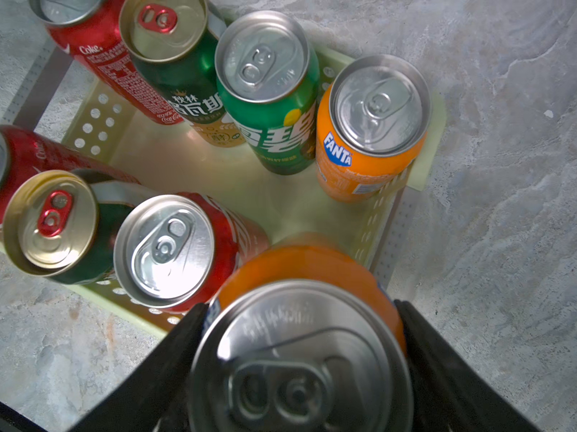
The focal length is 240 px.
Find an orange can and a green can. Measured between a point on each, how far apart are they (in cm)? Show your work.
Orange can: pixel (373, 116), depth ~ 13.6 cm
Green can: pixel (267, 63), depth ~ 14.3 cm
Offset across the image ~ 6.8 cm
Depth offset = 14.3 - 13.6 = 0.7 cm
Total distance = sqrt(offset across the image**2 + depth offset**2) = sqrt(6.8**2 + 0.7**2) = 6.8 cm
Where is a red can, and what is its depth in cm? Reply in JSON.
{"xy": [82, 23], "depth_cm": 15.7}
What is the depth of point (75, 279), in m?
0.134
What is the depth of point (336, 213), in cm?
23.8
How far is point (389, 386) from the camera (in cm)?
6.4
